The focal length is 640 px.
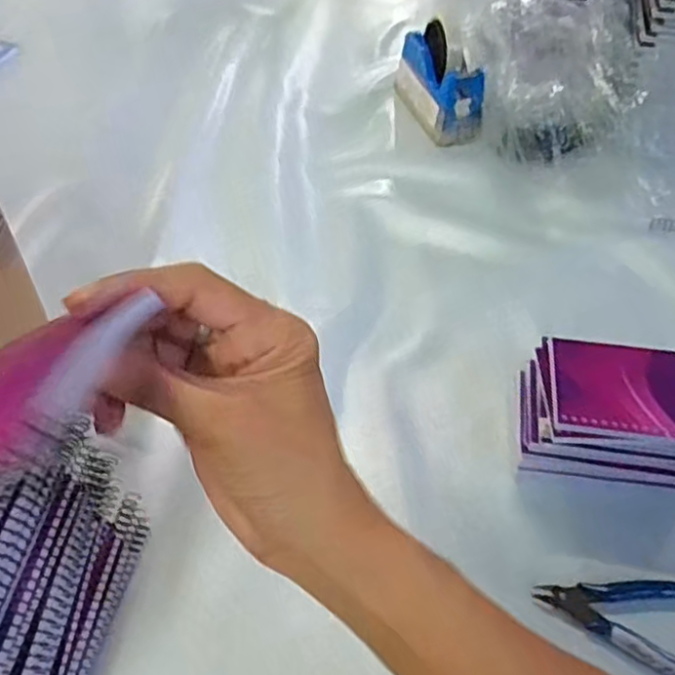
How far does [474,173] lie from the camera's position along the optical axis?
2.659 feet

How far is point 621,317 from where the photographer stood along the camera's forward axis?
0.66 meters

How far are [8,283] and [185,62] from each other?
82.5cm

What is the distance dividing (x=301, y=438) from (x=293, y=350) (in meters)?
0.03

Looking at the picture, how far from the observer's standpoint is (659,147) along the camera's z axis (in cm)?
73.9

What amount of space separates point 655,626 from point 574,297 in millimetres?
322

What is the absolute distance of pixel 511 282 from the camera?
0.68m

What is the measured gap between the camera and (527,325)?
63.8 cm

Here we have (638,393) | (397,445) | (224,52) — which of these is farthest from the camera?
(224,52)

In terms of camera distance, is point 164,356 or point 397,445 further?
point 397,445

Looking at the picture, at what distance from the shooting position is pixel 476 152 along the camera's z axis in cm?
83.1

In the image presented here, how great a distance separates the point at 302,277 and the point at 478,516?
0.28 meters

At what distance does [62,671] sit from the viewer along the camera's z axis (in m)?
0.36

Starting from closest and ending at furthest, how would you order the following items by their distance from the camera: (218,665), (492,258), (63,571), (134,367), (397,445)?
(134,367)
(63,571)
(218,665)
(397,445)
(492,258)

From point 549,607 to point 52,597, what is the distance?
0.32m

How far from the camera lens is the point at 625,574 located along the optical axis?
477 mm

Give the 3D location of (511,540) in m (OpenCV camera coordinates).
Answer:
(0.124, 0.149, 0.485)

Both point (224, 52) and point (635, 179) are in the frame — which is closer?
point (635, 179)

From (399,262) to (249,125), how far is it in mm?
379

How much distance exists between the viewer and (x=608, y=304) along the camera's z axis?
666 millimetres

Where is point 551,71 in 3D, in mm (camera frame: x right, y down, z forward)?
(255, -324, 829)

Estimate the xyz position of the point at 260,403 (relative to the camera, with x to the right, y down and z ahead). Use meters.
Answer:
(-0.027, 0.023, 0.220)

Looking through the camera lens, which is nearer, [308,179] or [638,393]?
[638,393]
